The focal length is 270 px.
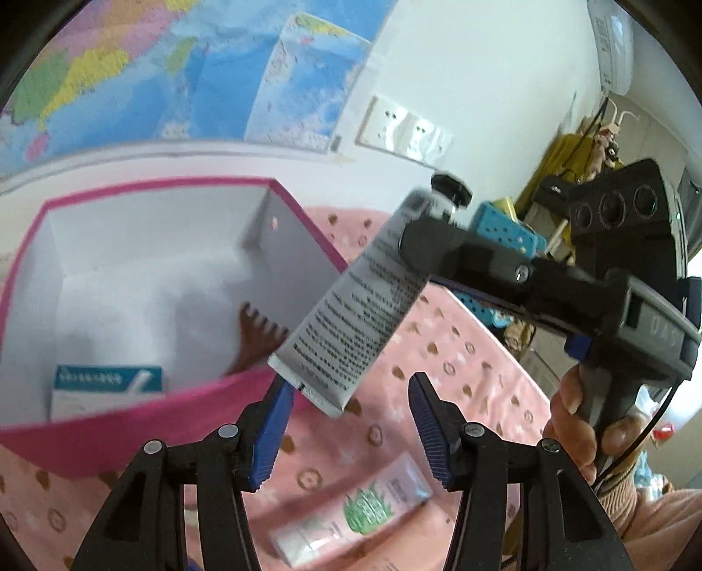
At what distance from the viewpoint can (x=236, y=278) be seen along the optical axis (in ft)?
1.00

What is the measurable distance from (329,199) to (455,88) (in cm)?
34.1

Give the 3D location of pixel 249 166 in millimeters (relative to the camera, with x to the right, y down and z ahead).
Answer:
(-134, -186, 301)

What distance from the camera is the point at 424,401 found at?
9.6 cm

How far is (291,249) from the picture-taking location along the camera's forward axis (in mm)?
289

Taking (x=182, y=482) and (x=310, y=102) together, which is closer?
(x=182, y=482)

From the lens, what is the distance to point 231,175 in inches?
11.57

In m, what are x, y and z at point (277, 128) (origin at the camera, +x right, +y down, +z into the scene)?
(-0.096, -0.231, 0.281)

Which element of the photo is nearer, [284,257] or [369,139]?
[284,257]

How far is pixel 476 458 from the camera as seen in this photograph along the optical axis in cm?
6.2

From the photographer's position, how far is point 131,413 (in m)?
0.09

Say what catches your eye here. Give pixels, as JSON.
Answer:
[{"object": "small carton", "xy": [108, 389]}]

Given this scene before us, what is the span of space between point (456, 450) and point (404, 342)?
280mm

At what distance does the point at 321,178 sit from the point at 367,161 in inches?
3.50

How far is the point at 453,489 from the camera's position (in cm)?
6.1

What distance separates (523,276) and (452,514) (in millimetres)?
242

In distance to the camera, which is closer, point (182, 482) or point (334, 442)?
point (182, 482)

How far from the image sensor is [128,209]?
20.1cm
